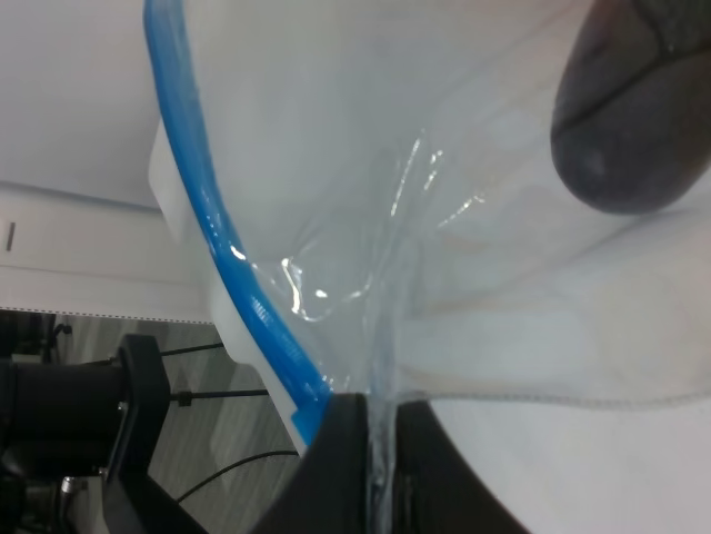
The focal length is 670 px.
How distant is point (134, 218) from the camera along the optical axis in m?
1.12

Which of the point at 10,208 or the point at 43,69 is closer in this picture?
the point at 43,69

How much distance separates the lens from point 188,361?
2615mm

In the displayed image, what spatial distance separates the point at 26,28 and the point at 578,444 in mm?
734

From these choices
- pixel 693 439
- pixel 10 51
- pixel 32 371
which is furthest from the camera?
pixel 10 51

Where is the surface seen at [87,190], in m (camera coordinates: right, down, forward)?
(-0.385, -0.109, 0.968)

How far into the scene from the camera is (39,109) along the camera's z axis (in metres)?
0.83

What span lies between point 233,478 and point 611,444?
210.6cm

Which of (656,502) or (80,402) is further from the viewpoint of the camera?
(80,402)

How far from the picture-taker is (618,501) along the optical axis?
4.01 inches

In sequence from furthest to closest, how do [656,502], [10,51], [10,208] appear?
[10,208]
[10,51]
[656,502]

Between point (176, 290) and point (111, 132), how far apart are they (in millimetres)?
443

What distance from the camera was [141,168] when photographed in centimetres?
91.9

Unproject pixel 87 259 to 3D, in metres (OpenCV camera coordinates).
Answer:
(-0.464, -0.014, 1.168)

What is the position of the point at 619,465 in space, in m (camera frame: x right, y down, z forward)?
(0.039, 0.029, 0.101)

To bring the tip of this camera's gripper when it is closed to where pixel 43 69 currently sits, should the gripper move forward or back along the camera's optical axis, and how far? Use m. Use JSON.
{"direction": "forward", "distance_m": 0.660}

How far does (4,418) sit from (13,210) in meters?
0.66

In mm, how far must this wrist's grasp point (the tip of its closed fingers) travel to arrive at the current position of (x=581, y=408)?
137

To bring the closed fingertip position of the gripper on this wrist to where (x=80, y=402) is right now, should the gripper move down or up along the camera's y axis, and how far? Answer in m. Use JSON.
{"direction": "down", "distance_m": 0.080}

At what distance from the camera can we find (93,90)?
0.81 m

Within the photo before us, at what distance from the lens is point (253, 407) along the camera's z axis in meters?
2.00

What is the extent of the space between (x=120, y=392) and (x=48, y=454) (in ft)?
0.23

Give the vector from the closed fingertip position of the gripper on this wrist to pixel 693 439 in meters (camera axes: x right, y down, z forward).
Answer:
(0.101, 0.023, 0.091)

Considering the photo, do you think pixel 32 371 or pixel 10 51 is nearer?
pixel 32 371

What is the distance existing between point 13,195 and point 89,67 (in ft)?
1.20

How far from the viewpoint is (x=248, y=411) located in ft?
6.67

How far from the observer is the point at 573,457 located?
240 millimetres
